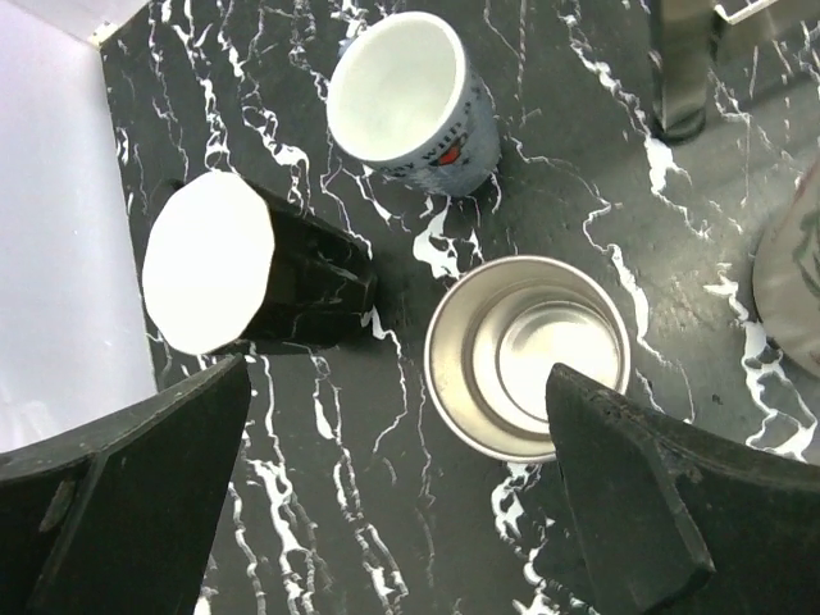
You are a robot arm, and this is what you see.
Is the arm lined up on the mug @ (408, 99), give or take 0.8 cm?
No

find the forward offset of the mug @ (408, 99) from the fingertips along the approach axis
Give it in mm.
Roughly 131 mm ahead of the tips.

